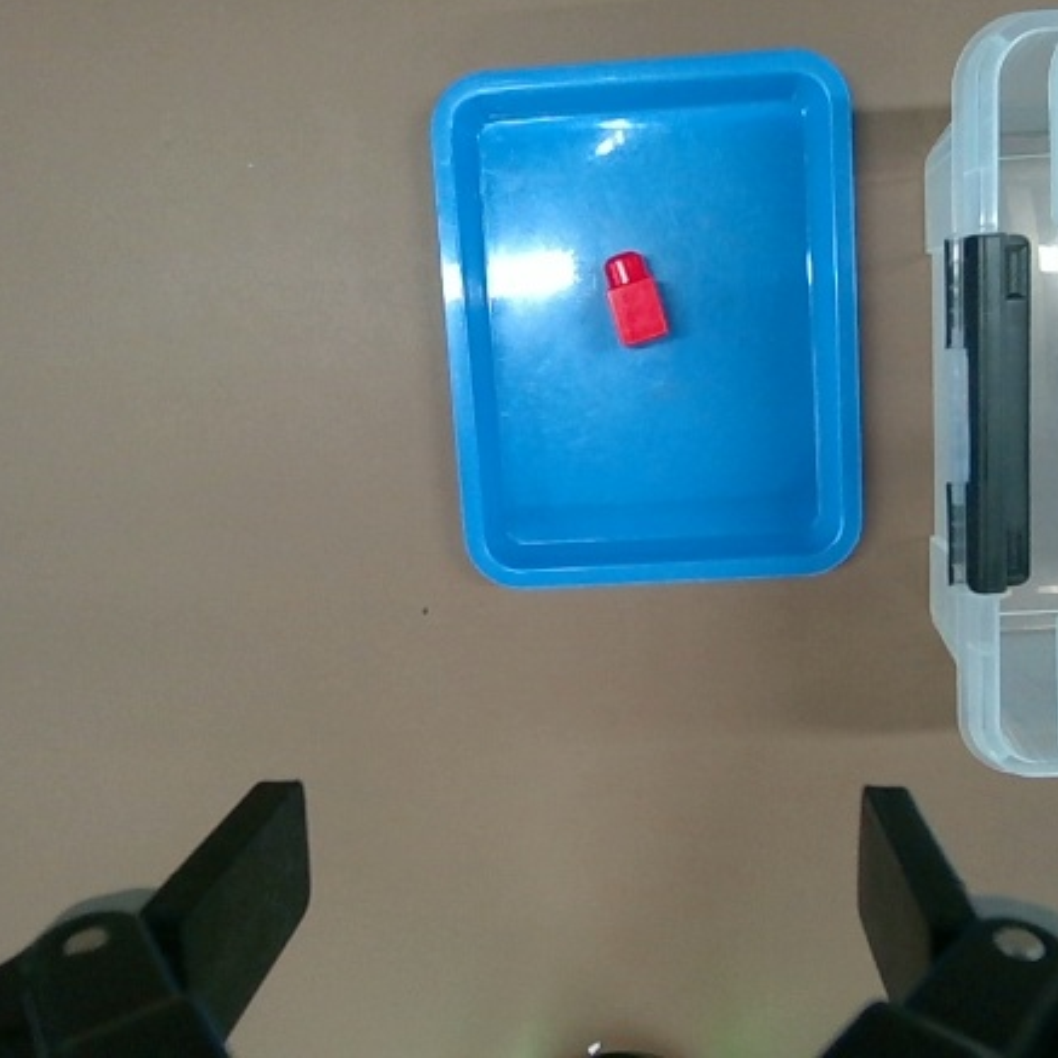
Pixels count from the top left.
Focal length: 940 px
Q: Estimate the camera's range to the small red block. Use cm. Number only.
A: 60.0
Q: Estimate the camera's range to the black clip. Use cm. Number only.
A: 46.4
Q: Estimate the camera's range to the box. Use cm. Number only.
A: 50.8
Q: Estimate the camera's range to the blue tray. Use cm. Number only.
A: 63.7
